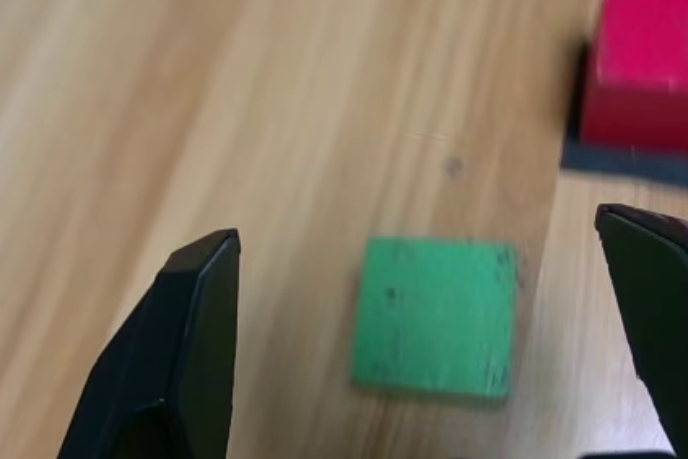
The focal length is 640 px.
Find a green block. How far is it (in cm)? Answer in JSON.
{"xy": [439, 316], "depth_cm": 17.0}
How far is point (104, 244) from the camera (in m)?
0.239
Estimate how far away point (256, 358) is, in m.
0.212
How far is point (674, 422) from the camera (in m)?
0.095
